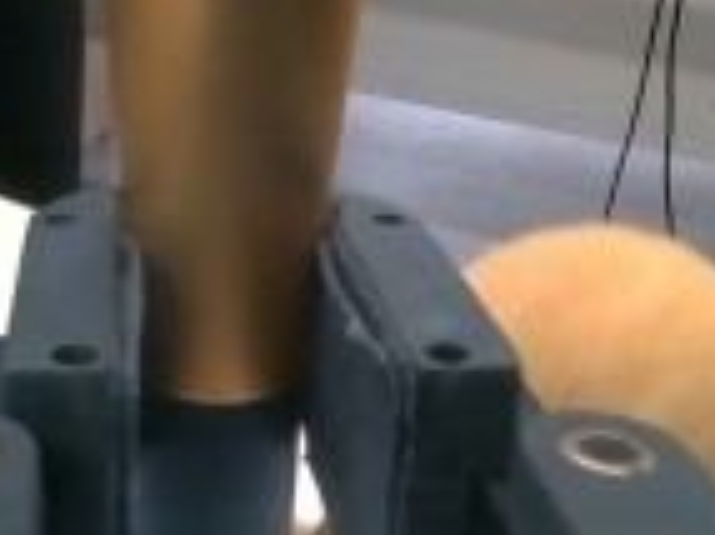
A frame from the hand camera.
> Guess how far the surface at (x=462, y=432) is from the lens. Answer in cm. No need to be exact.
8 centimetres
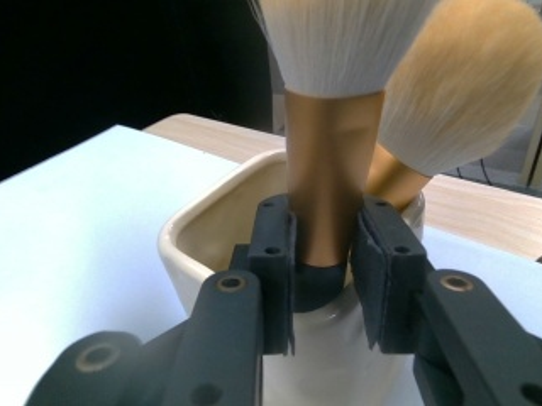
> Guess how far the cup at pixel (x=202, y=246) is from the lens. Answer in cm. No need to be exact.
16 centimetres
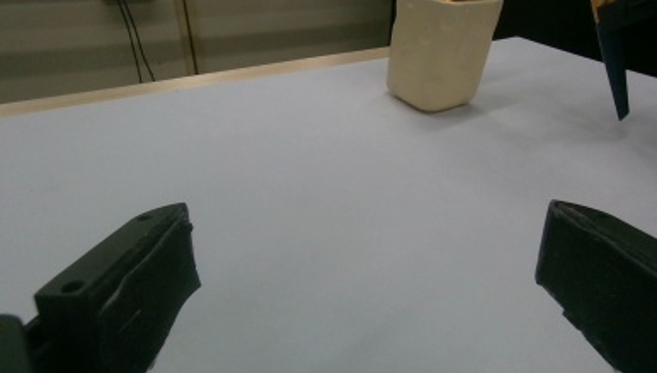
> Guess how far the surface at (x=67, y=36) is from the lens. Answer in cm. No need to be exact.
118 centimetres
